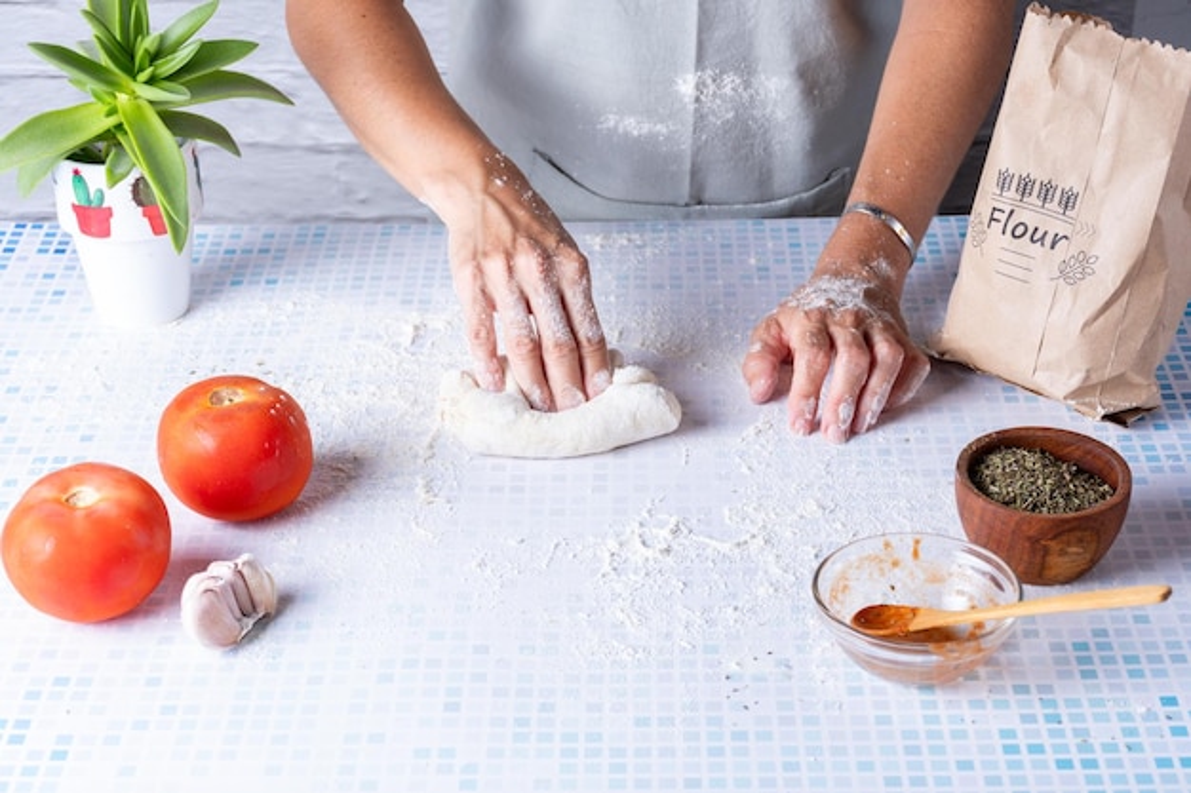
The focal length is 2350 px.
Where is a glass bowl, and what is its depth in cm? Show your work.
Location: (916, 586)
Endpoints: (811, 588), (1013, 620)
Apparent size = √((1013 − 811)² + (620 − 588)²) = 205 px
True size ≈ 9.8 cm
Distance = focal length × true size / apparent size = 2350 × 9.8 / 205 = 112.3 cm
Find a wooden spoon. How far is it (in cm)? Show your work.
Location: (1005, 611)
Endpoints: (853, 626), (1169, 592)
Apparent size = √((1169 − 853)² + (626 − 592)²) = 318 px
True size ≈ 14.9 cm
Distance = focal length × true size / apparent size = 2350 × 14.9 / 318 = 110.1 cm
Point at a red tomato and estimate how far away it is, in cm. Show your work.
Location: (234, 447)
Endpoints: (158, 428), (312, 466)
Apparent size = √((312 − 158)² + (466 − 428)²) = 159 px
True size ≈ 7.9 cm
Distance = focal length × true size / apparent size = 2350 × 7.9 / 159 = 116.8 cm
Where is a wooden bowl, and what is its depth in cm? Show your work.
Location: (1045, 531)
Endpoints: (956, 497), (1123, 518)
Apparent size = √((1123 − 956)² + (518 − 497)²) = 168 px
True size ≈ 8.1 cm
Distance = focal length × true size / apparent size = 2350 × 8.1 / 168 = 113.3 cm
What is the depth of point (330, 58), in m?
1.39
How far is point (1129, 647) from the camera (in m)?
1.11
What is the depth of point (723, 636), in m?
1.11
